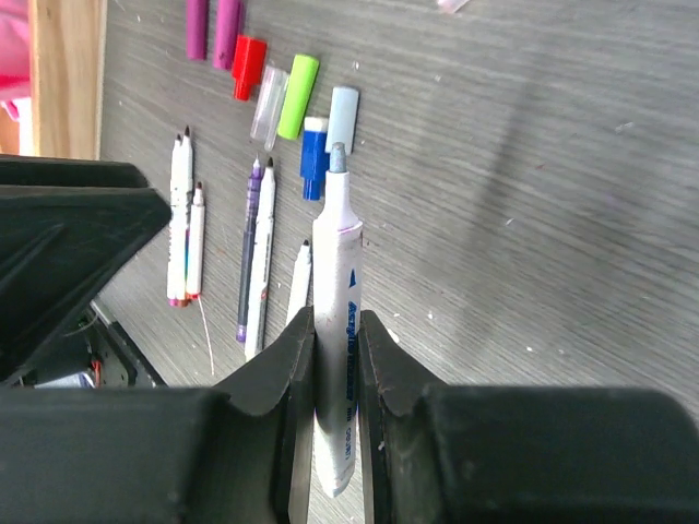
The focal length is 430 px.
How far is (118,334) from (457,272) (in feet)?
1.292

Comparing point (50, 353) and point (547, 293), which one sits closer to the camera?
point (547, 293)

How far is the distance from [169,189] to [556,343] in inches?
11.45

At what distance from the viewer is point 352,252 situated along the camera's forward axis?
10.6cm

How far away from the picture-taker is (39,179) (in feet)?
0.514

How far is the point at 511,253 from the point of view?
0.168 metres

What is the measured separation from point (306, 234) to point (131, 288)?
0.252 meters

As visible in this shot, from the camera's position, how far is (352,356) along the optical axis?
0.116 m

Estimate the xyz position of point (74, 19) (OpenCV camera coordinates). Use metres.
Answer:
(-0.217, -0.200, 0.343)

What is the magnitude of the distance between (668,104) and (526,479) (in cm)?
14.7

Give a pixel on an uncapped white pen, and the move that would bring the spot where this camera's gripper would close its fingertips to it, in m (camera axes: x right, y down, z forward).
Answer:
(333, 283), offset (0.000, -0.014, -0.042)

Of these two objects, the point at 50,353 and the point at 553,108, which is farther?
the point at 50,353

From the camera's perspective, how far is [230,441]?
1.69 inches

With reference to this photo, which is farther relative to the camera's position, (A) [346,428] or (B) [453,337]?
(B) [453,337]

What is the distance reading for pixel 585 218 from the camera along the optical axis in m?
0.149

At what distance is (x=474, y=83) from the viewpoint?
167 mm

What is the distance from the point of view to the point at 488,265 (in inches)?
6.89

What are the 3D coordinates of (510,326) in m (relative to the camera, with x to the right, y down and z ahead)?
(0.067, 0.024, 0.173)
